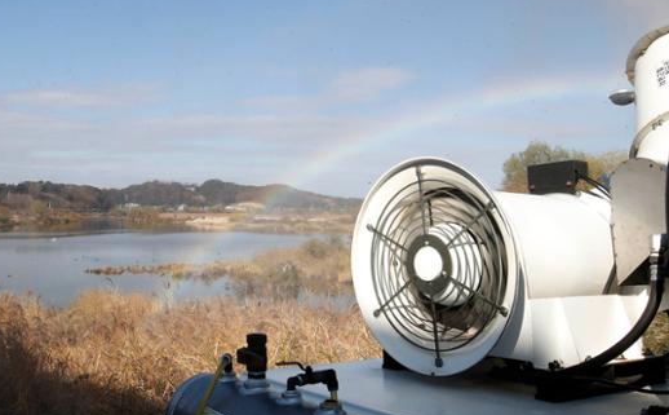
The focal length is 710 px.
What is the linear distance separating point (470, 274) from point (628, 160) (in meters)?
0.72

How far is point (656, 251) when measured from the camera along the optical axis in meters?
2.27

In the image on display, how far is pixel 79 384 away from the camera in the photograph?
592 cm

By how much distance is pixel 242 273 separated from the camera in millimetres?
12346

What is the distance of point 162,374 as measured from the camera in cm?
617

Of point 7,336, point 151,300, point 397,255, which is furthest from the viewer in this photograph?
point 151,300

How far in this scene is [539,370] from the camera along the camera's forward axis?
2428mm

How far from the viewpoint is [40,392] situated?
571 cm

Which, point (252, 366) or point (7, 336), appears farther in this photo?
point (7, 336)

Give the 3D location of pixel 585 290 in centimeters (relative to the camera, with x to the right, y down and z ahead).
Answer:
(92, 30, 259)

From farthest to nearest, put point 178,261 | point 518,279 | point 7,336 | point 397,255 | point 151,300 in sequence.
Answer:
point 178,261 → point 151,300 → point 7,336 → point 397,255 → point 518,279

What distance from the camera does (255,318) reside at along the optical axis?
7.49 meters

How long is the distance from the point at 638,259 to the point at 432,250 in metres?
0.73

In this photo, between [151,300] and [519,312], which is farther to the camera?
[151,300]

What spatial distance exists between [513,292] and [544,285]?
12 cm

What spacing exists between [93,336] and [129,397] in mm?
1811

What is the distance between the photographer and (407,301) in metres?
2.87

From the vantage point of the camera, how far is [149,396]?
230 inches

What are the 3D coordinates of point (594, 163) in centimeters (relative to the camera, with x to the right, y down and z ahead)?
(388, -65, 1052)

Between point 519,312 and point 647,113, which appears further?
point 647,113

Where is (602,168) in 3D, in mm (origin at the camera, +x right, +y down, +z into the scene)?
(3433, -496, 9039)

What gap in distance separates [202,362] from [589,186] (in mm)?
4154

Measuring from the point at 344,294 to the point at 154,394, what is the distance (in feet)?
14.0
